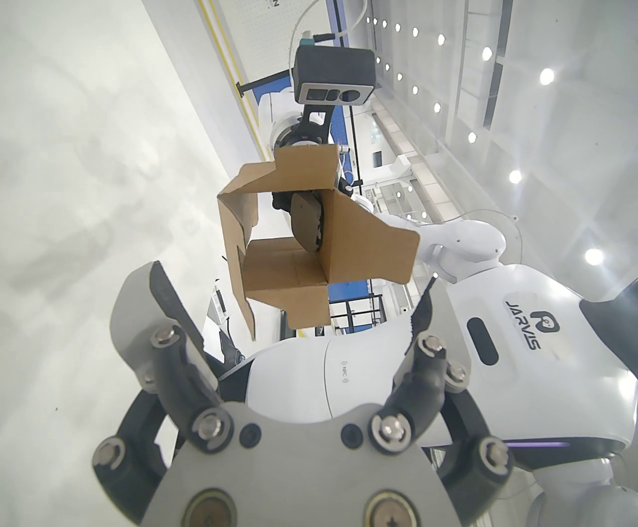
How far into the scene is the point at (268, 24), counting from the camera?
(a) 207.8 cm (b) 123.0 cm
Answer:
a
So how far away from us is the point at (445, 104) in this picture?
(a) 453.6 cm (b) 276.7 cm
Answer:
a
So how far is the point at (495, 161) from the point at (268, 24)?
(a) 410.0 cm (b) 688.2 cm
Answer:
a
